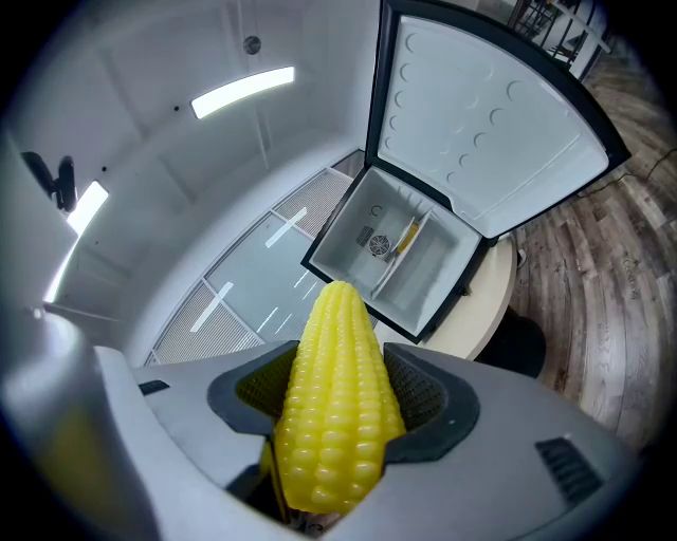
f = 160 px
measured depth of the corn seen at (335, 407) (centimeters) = 5.5
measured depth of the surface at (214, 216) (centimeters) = 171.3
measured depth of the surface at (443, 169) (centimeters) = 30.5
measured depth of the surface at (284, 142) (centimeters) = 226.5
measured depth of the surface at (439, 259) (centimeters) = 58.7
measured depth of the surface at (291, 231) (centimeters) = 173.4
